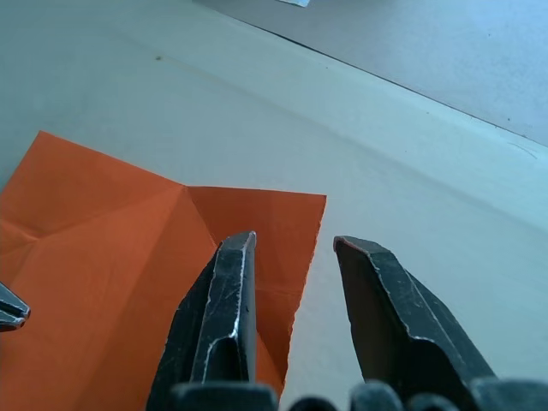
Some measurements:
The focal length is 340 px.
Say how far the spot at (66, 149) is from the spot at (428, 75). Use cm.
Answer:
My estimate is 20.5 centimetres.
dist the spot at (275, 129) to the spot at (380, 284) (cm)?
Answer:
I'd say 12.3 centimetres.
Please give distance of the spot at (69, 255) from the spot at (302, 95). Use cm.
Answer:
~14.1 centimetres
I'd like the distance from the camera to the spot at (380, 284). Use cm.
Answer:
Estimated at 7.0 centimetres.
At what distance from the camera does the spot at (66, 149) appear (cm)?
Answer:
Somewhere near 16.1 centimetres.
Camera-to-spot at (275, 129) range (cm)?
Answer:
Its depth is about 17.7 centimetres.
